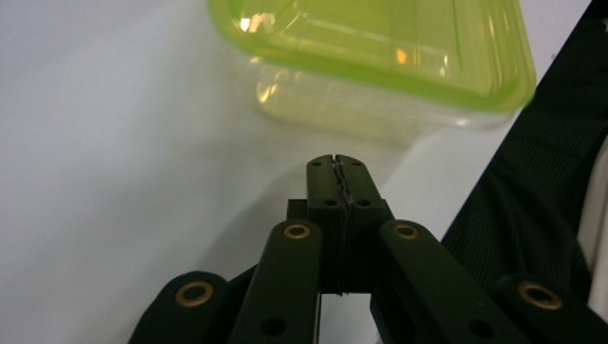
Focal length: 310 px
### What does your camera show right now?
My dark gripper, with its jaws closed, is pointing toward a clear container with a green lid on a white surface, with dark ribbed material to the right.

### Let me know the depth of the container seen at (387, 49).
0.172 meters

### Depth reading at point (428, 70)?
0.174 meters

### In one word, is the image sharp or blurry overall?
Blurry

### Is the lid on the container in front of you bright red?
No, the lid is a translucent lime green.

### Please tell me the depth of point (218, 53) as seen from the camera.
0.148 meters

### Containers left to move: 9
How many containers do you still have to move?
I have 9 containers left to move.

